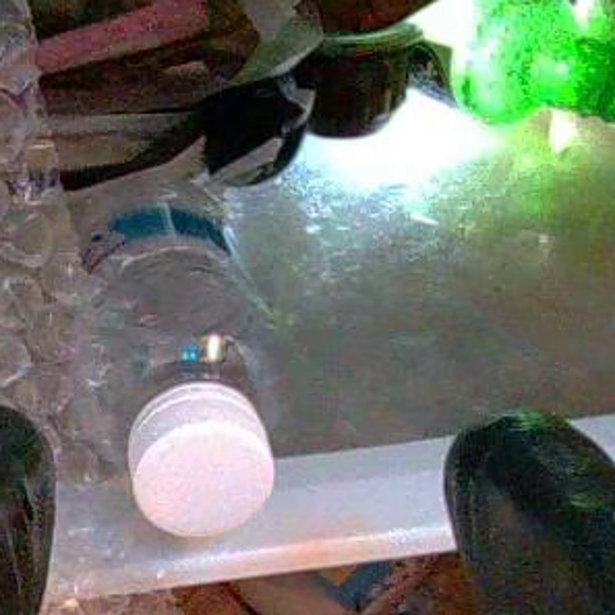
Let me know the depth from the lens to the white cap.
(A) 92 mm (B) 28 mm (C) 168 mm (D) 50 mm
(C)
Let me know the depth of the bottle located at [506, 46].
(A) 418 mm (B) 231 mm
(A)
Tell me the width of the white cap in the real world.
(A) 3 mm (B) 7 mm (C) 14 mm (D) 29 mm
(D)
